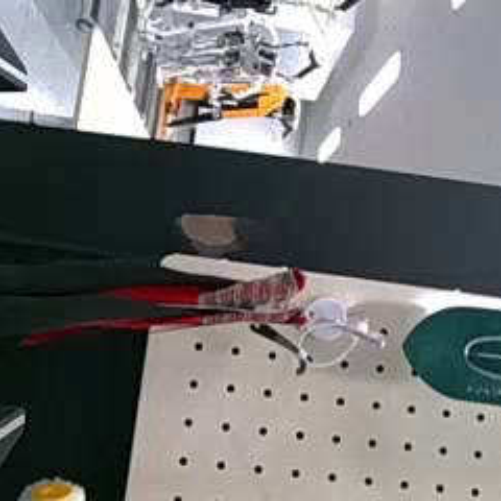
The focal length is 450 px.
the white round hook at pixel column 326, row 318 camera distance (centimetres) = 35.9
